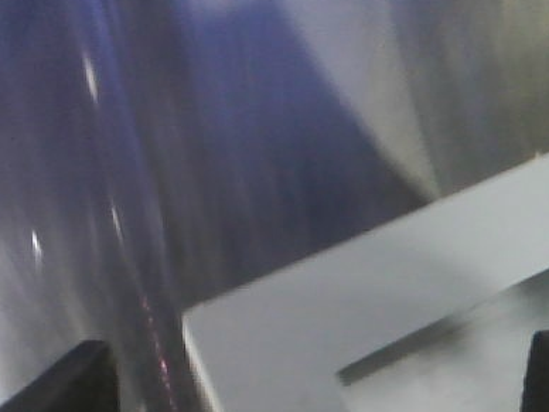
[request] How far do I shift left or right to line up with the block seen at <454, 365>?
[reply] Estimate: 27 mm right.
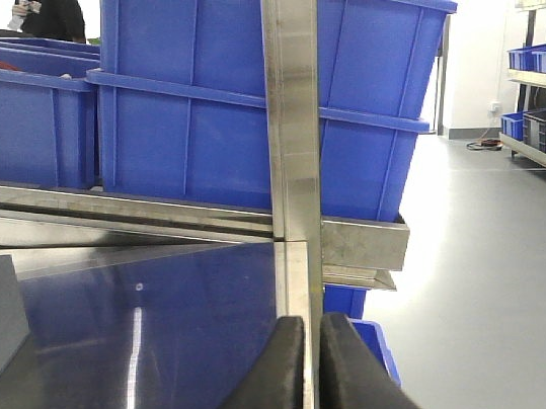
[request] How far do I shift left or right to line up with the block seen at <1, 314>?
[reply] Estimate: 250 mm left.
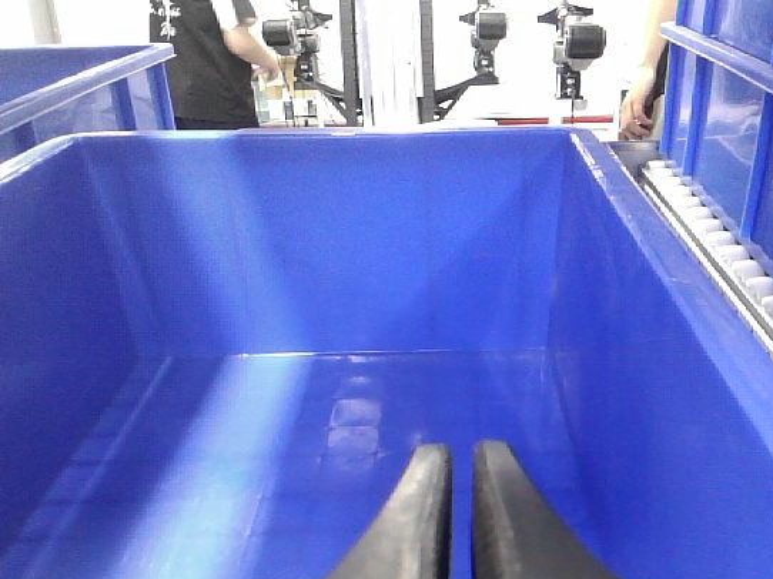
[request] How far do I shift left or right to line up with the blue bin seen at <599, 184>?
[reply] Estimate: 79 mm right.
